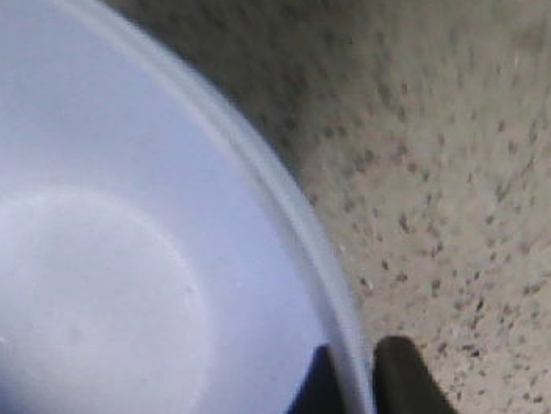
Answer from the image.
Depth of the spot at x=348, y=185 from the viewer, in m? Approximately 0.202 meters
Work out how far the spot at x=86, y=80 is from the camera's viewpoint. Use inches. Approximately 5.3 inches
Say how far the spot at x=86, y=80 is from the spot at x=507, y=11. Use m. Approximately 0.114 meters
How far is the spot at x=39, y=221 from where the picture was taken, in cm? Approximately 15.8 centimeters
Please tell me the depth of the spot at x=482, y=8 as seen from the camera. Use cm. Approximately 19.6 centimeters
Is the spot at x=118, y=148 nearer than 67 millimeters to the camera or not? No
